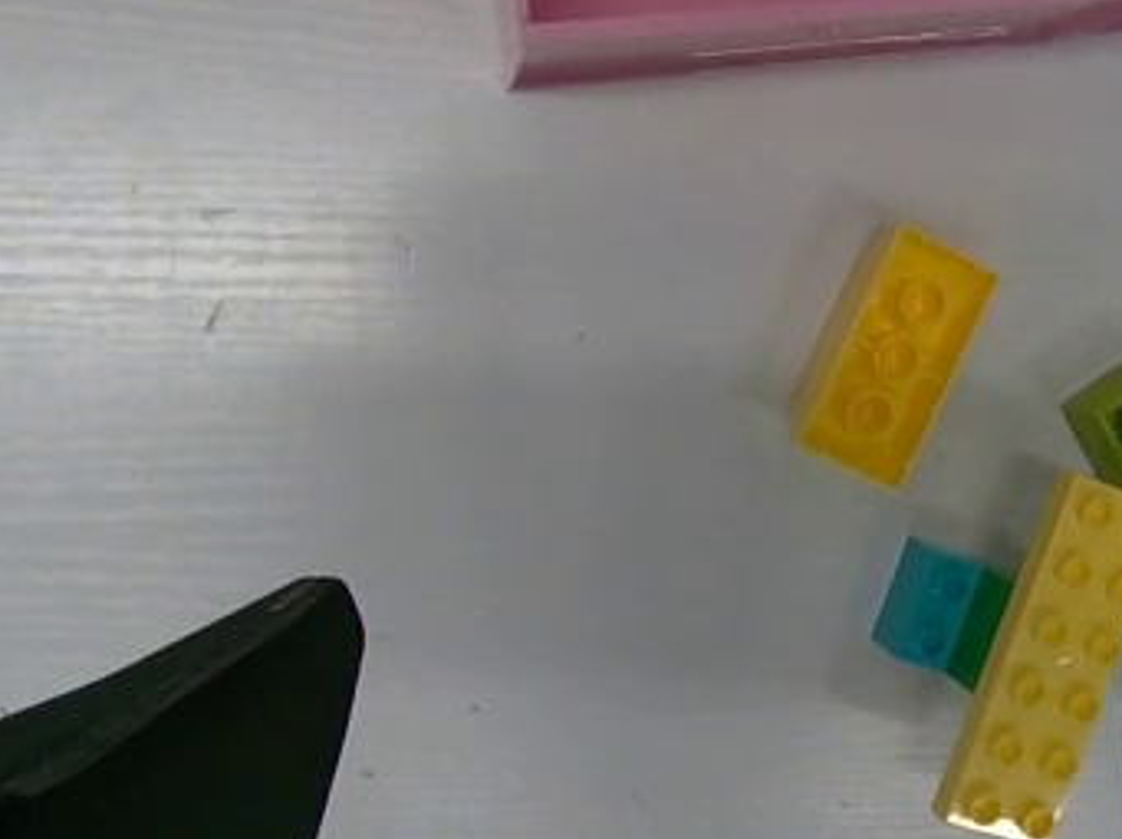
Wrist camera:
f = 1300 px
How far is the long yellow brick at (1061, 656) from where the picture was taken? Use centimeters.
33.0 centimeters

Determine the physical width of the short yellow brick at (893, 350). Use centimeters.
3.6 centimeters

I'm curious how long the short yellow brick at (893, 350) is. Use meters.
0.063 meters

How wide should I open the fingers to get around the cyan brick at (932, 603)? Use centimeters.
2.4 centimeters

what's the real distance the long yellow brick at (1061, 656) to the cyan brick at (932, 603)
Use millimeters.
38 millimeters

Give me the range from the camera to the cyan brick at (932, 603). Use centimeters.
35.1 centimeters

